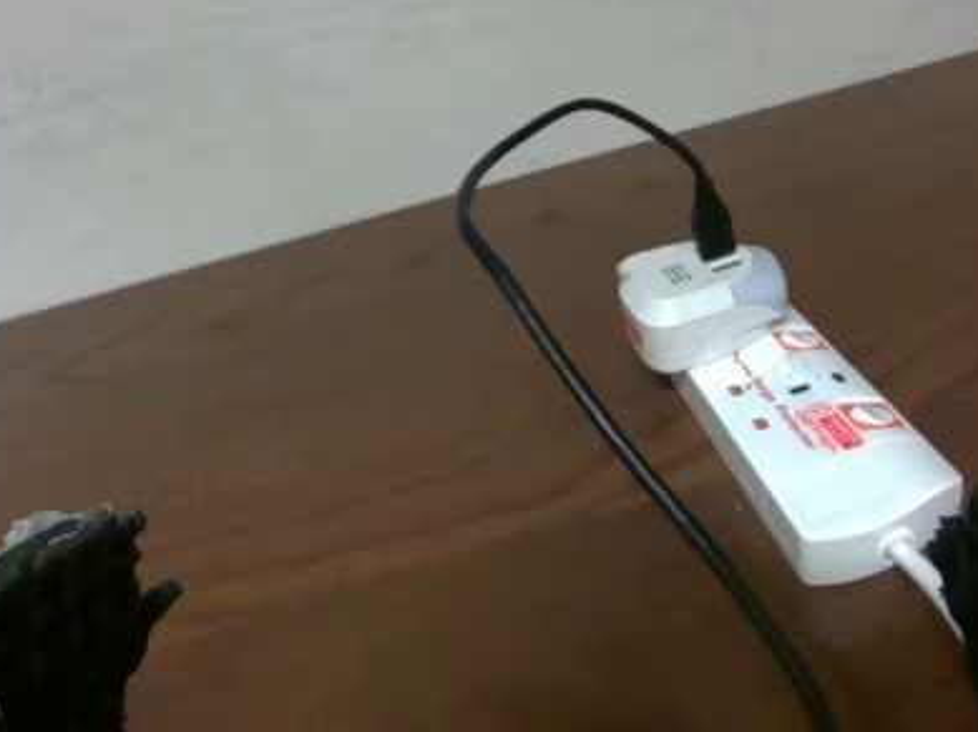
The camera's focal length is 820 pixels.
The power strip at <851, 484>: how wide? around 6.4 cm
distance from camera to the power strip at <851, 484>? around 27.6 cm
